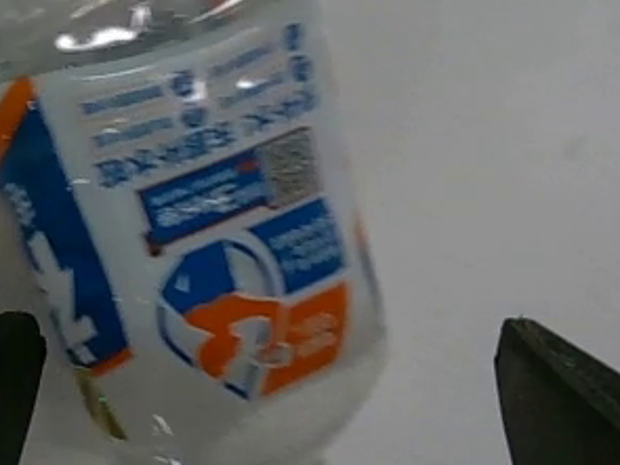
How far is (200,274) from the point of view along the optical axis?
0.459 feet

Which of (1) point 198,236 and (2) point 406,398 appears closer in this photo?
(1) point 198,236

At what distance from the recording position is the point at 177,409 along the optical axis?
0.484 feet

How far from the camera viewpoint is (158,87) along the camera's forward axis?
0.128m

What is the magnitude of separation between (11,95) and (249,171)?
39 mm

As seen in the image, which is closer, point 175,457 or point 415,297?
point 175,457

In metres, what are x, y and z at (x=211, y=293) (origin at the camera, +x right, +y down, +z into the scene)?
(-0.017, 0.011, 0.142)

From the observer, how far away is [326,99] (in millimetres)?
146

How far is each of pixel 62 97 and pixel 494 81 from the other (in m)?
0.143

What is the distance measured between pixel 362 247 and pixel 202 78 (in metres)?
0.048

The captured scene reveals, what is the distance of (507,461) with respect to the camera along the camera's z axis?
0.280 metres

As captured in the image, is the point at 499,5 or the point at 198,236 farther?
the point at 499,5

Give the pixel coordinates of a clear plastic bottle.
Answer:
(173, 213)

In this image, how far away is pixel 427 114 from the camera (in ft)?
0.743

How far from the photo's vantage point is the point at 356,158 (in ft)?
0.721

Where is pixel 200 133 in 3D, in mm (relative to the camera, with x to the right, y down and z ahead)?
(-18, -16, 133)

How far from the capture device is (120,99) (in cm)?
12.6

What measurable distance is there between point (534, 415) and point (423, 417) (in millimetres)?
134
